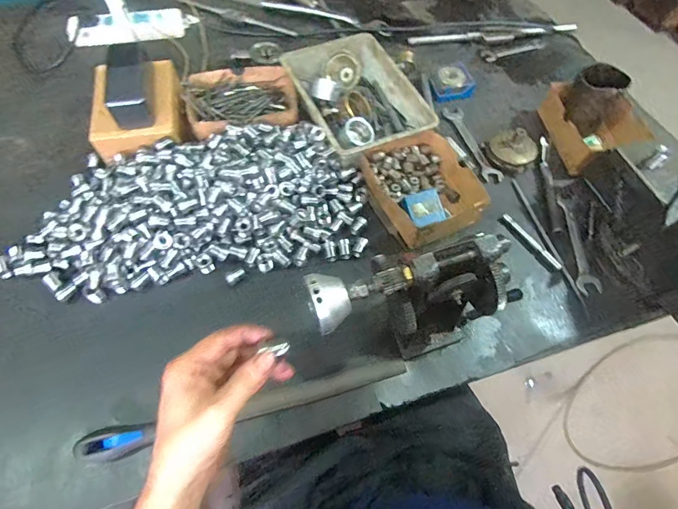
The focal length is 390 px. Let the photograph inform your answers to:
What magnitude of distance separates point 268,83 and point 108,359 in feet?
1.664

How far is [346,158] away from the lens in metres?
0.606

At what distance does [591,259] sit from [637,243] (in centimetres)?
5.7

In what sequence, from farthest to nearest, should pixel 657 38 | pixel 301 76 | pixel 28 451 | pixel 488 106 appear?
1. pixel 657 38
2. pixel 488 106
3. pixel 301 76
4. pixel 28 451

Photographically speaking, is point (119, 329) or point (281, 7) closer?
point (119, 329)

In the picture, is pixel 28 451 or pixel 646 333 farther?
pixel 646 333

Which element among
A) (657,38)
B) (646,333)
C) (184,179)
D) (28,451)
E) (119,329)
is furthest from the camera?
(657,38)

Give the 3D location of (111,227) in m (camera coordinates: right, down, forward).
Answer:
(-0.296, -0.035, 0.510)

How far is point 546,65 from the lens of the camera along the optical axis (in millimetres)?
791

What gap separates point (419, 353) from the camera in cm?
48.5

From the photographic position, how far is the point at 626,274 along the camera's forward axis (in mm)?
549

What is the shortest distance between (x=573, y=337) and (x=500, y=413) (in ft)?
2.011

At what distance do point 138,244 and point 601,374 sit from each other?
4.018 ft

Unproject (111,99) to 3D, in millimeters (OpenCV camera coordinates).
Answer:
(-326, -222, 562)

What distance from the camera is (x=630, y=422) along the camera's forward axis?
3.485 feet

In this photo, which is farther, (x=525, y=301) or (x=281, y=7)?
(x=281, y=7)

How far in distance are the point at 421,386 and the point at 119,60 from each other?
62.5 centimetres

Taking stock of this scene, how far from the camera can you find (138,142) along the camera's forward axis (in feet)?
1.914

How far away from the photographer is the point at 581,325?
52.7 cm

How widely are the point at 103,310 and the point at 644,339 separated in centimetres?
128.5

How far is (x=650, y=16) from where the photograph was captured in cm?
199.9

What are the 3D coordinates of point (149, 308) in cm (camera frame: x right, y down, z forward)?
(-24.8, 7.1, 51.4)

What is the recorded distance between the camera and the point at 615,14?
2.146 metres
